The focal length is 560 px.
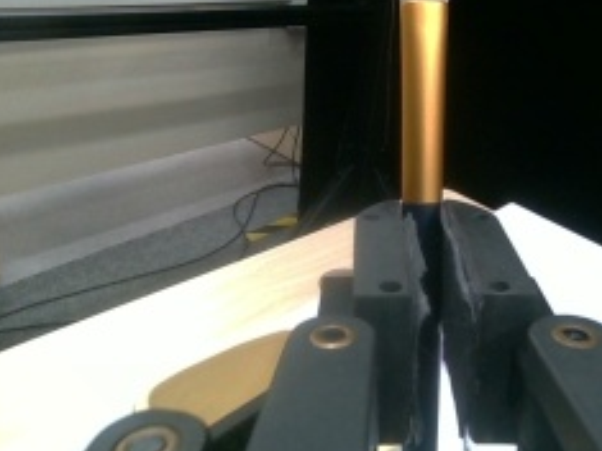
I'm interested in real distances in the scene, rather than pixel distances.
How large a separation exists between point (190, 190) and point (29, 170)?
1.933ft

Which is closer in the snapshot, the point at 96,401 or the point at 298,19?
the point at 96,401

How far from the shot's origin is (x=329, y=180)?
154.3cm

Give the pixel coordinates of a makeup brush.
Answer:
(421, 73)

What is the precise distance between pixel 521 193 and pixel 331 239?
0.87 meters

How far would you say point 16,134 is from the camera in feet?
4.33

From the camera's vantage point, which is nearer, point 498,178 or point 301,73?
point 498,178

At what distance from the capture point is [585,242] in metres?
0.55

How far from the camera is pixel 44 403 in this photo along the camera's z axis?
1.196 feet

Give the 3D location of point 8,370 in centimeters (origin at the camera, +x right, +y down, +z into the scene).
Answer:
(-19.1, 9.5, 39.3)

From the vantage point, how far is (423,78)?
8.2 cm

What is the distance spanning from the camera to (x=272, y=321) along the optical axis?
444 millimetres

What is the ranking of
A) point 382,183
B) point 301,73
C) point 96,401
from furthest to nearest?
point 301,73 → point 382,183 → point 96,401

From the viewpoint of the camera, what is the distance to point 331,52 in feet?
4.32

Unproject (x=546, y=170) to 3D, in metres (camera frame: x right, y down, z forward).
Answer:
(0.562, -0.126, 1.205)

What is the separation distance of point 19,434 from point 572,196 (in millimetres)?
1146

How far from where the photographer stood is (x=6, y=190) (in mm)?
1363

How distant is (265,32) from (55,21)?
0.83 metres
